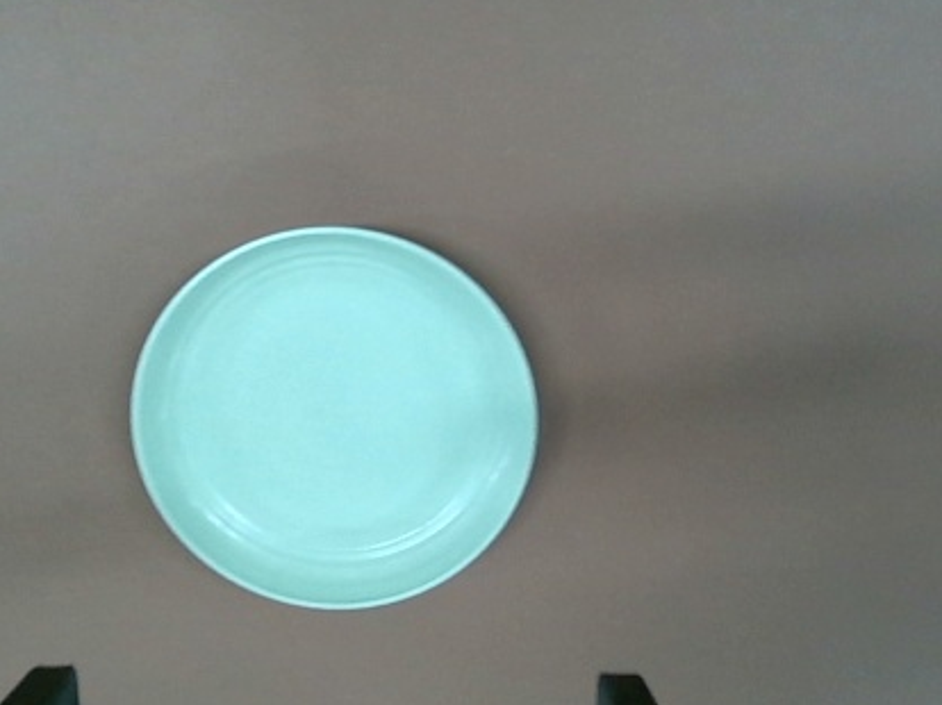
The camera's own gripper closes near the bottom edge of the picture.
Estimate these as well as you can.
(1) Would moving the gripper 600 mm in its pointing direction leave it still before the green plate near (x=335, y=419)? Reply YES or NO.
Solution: NO
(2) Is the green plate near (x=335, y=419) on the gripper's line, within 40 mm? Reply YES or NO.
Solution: YES
